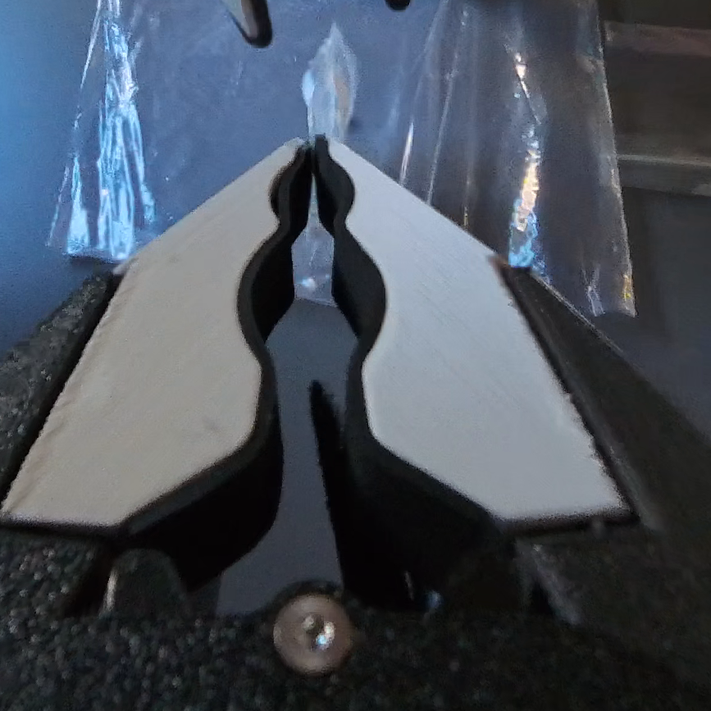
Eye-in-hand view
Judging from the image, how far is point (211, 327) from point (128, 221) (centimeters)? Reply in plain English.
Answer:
Point (211, 327) and point (128, 221) are 13.1 centimeters apart.
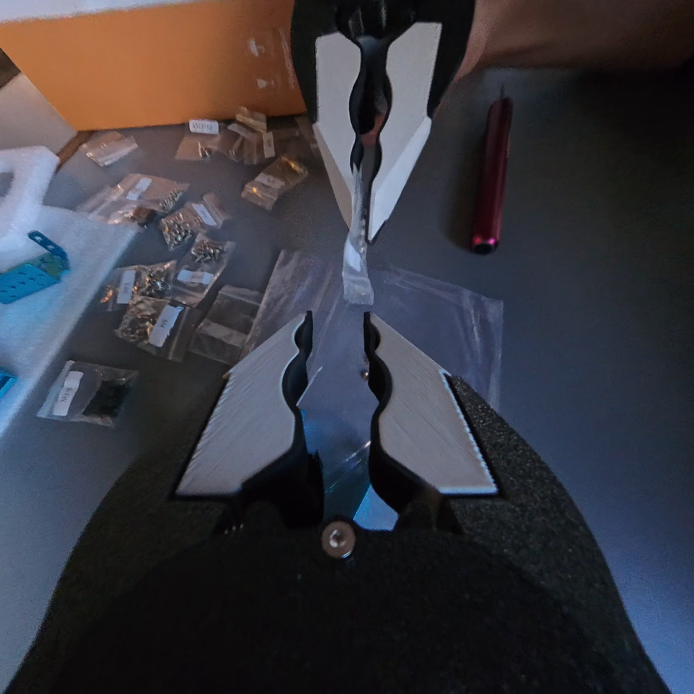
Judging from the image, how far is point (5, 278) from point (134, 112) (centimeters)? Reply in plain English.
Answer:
Point (5, 278) and point (134, 112) are 20.9 centimeters apart.
